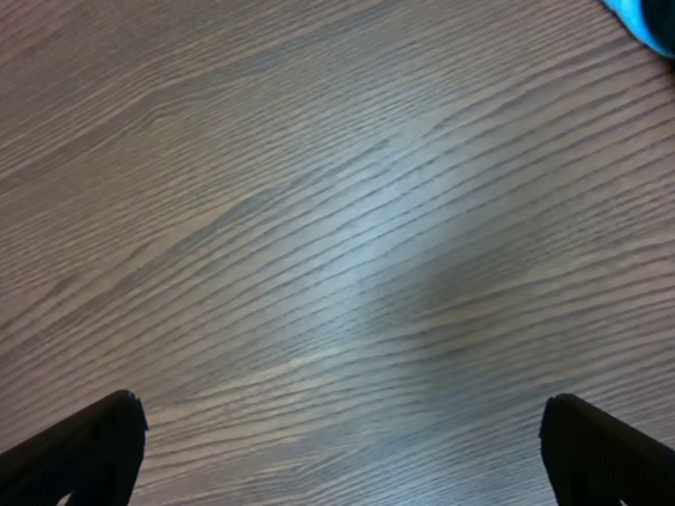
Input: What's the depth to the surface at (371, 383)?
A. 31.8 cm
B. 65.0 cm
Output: A
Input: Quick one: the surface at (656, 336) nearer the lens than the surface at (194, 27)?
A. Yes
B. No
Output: A
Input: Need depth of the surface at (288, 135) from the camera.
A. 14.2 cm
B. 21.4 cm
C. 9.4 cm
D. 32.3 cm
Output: D
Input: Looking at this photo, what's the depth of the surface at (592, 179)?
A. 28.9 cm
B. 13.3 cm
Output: A
